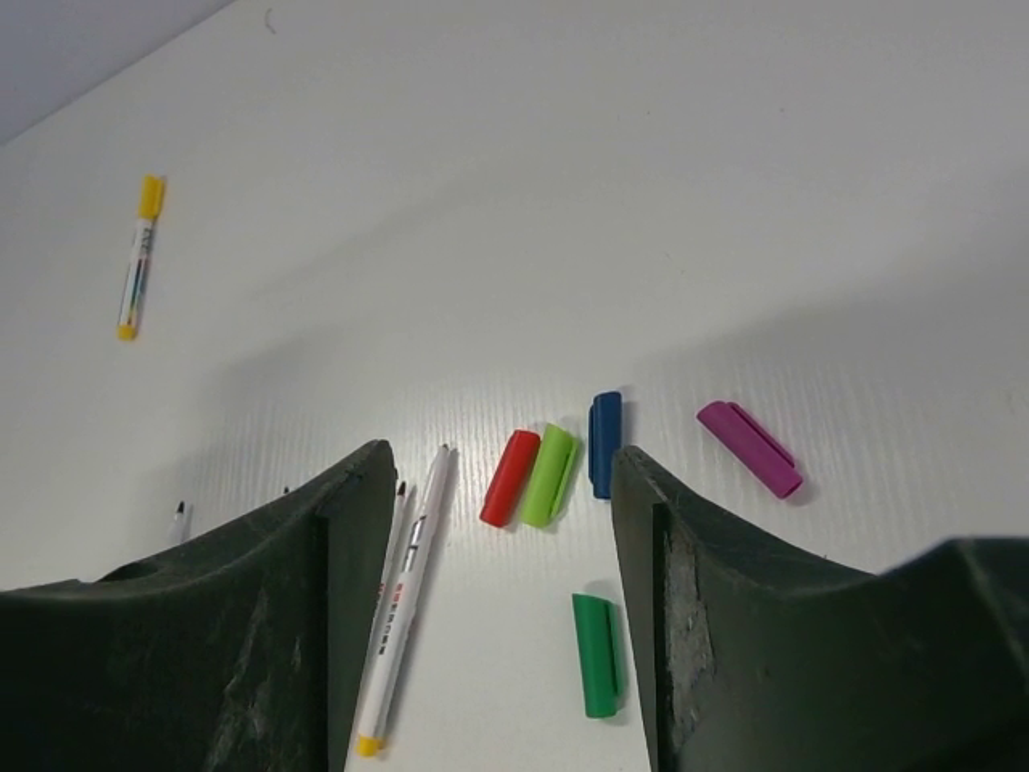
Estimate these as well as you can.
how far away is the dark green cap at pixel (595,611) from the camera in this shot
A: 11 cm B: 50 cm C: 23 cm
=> C: 23 cm
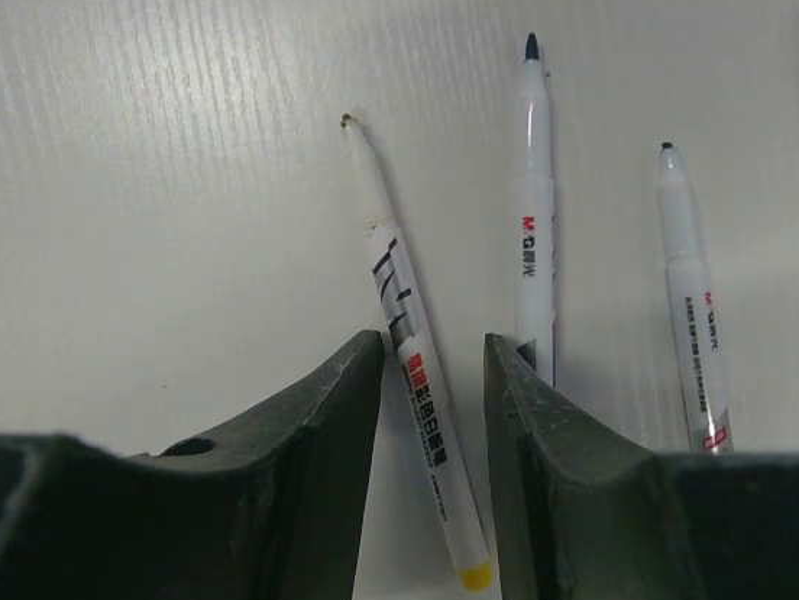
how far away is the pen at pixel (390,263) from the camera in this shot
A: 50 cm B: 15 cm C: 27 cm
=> B: 15 cm
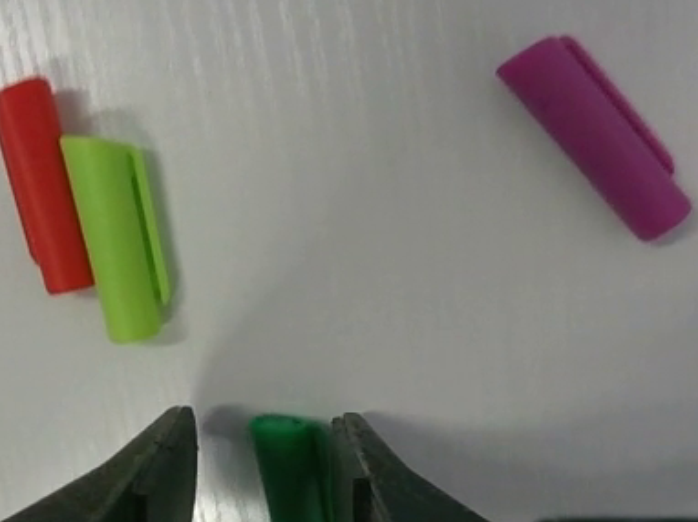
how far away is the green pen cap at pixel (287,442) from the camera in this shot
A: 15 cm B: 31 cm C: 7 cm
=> A: 15 cm
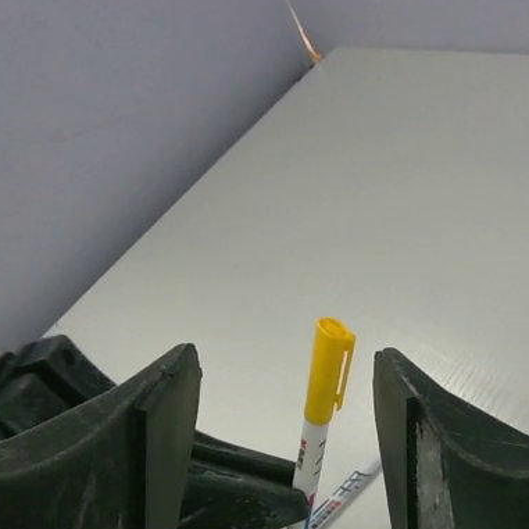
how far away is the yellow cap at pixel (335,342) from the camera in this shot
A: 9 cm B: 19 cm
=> B: 19 cm
